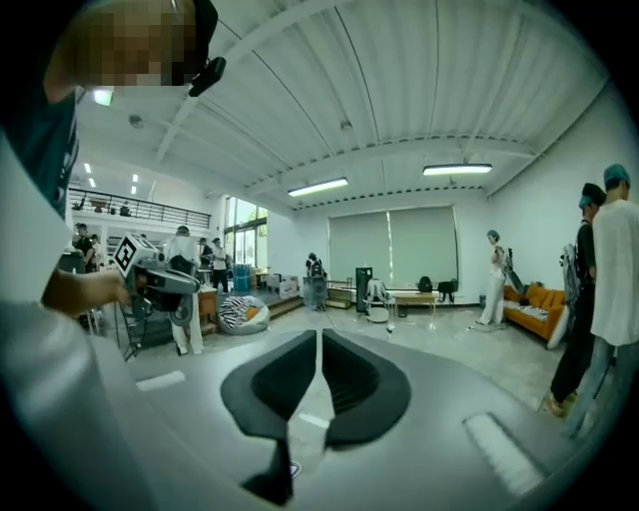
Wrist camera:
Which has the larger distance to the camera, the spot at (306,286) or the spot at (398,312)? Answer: The spot at (306,286).
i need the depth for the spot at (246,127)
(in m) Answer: Approx. 1.55 metres.
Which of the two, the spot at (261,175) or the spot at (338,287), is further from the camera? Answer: The spot at (338,287).
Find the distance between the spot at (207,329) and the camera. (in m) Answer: Approx. 2.13 metres.
